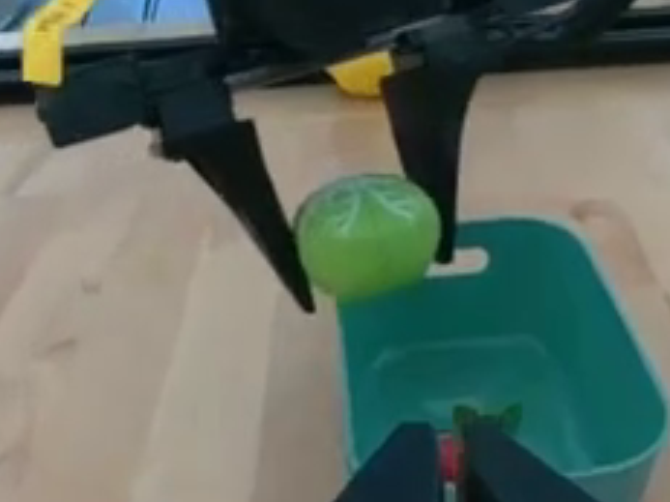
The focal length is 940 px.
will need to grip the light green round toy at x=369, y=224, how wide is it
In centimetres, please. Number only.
4.6
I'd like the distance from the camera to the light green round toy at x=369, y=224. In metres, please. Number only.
0.297
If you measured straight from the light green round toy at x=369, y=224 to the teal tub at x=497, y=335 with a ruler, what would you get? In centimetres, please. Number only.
12.9
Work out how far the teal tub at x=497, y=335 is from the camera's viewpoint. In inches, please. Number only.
16.0
